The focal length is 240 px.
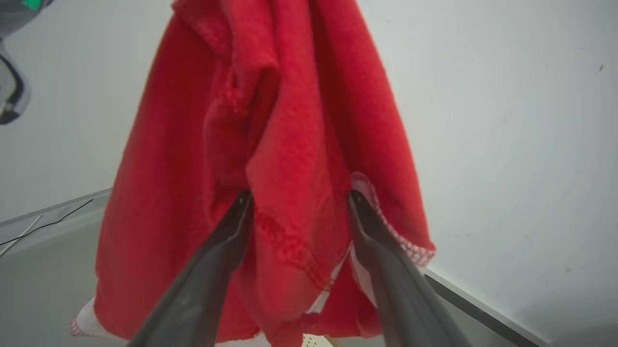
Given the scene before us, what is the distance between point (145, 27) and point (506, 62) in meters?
0.749

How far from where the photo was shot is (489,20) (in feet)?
1.236

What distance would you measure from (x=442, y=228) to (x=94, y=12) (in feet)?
2.933

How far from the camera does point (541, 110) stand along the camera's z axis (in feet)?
1.202

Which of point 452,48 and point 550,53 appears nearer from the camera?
point 550,53

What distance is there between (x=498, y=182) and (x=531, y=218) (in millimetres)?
88

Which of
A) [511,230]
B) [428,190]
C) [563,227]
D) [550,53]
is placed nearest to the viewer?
[550,53]

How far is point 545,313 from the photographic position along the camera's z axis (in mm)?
447

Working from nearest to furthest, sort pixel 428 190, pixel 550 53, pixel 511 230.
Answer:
pixel 550 53 → pixel 511 230 → pixel 428 190

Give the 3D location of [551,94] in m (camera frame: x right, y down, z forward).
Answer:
(0.391, -0.151, 0.353)

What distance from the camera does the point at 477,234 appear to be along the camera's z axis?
0.502m

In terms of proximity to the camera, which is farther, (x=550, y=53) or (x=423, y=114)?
(x=423, y=114)

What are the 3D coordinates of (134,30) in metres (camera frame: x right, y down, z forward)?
(-0.397, -0.361, 0.506)

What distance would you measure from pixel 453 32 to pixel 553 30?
14.9 cm

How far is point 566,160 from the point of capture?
36.3cm

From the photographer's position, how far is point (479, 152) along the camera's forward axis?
0.452 metres

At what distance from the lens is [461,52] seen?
1.377 feet

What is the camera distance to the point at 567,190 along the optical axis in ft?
1.223

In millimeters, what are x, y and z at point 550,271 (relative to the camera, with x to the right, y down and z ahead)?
(469, 162, 422)

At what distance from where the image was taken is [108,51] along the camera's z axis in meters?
0.494

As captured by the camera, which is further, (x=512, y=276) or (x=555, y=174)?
(x=512, y=276)

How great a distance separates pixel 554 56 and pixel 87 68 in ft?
2.879

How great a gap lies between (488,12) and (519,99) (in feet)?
0.513
